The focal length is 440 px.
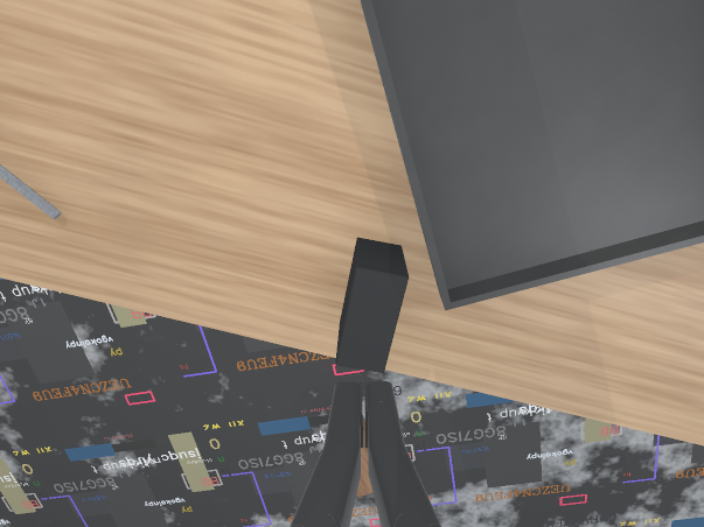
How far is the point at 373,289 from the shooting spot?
228 millimetres

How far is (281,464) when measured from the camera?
1.121ft

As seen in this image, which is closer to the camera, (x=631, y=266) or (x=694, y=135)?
(x=694, y=135)

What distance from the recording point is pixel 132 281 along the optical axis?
0.937 ft

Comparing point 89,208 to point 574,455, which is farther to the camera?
point 574,455

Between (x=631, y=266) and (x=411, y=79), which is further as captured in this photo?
(x=631, y=266)

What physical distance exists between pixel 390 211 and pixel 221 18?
13.6cm

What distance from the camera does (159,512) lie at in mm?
364

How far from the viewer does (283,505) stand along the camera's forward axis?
0.36 metres

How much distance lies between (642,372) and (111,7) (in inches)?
15.40

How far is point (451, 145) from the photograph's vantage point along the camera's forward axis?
24.6 centimetres

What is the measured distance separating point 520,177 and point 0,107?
0.29 meters

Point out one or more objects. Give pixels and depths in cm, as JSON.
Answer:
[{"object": "box", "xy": [371, 304], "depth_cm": 23.2}, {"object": "tray", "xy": [556, 123], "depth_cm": 24.0}]

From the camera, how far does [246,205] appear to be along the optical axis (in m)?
0.27

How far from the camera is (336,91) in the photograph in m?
0.24

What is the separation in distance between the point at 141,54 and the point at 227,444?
26.8 cm

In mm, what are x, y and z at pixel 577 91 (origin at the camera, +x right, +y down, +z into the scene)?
(120, -92, 234)

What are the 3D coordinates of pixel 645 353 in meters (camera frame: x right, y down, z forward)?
(0.198, 0.061, 0.297)
